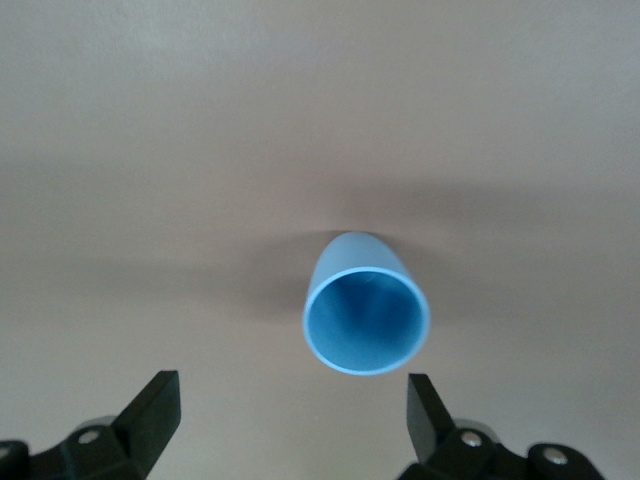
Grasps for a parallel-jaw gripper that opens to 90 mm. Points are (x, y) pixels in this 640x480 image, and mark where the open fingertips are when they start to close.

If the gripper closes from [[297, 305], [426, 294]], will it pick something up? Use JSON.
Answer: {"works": true}

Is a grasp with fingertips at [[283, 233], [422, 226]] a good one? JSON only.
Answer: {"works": false, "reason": "slips"}

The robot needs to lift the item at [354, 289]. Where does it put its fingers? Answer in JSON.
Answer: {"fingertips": [[297, 312], [427, 287]]}

